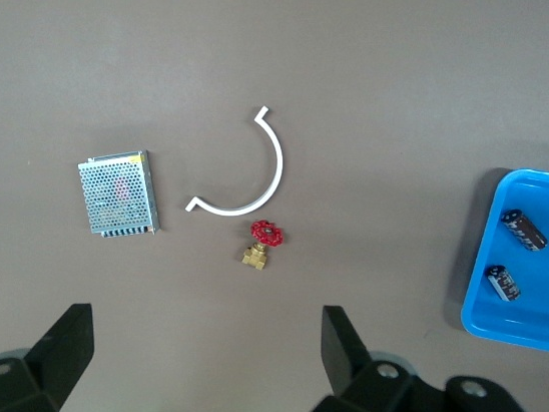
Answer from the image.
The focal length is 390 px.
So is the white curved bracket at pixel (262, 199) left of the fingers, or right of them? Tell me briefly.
It's right for the white curved bracket at pixel (262, 199).

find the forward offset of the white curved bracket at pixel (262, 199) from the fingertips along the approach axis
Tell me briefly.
Approximately 43.2 cm.

